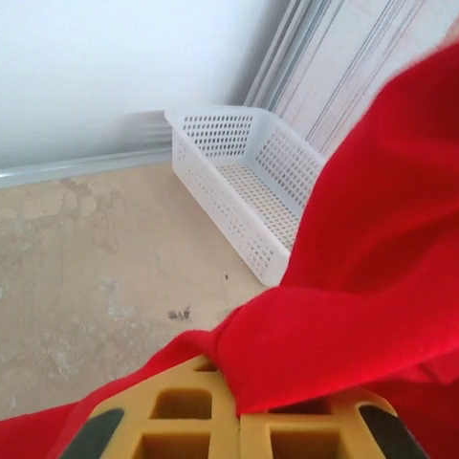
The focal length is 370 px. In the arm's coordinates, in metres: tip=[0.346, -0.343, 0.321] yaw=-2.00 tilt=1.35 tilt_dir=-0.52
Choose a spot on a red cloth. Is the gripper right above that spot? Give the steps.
Red cloth: pixel (409, 296)
Where the gripper would land: (238, 363)
Error right in the picture ≈ 0.013 m
Error up in the picture ≈ -0.008 m (measured in the arm's xy plane; from this camera angle, the point appears above the landing spot)
Picture right, in the arm's axes = (cos(yaw), sin(yaw)) = (cos(-2.00), sin(-2.00)) = (-0.416, -0.909)
Picture up, in the arm's axes = (-sin(yaw), cos(yaw)) = (0.909, -0.416)
Move = error right × picture right + error up × picture up = 0.013 × (-0.416, -0.909) + (-0.008) × (0.909, -0.416) = (-0.013, -0.008) m
Target = tip + move = (0.346, -0.343) + (-0.013, -0.008) = (0.333, -0.351) m
Distance to move = √((-0.013)² + (-0.008)²) = 0.015 m
Lined up (within 0.02 m)? 0.015 < 0.02, so yes
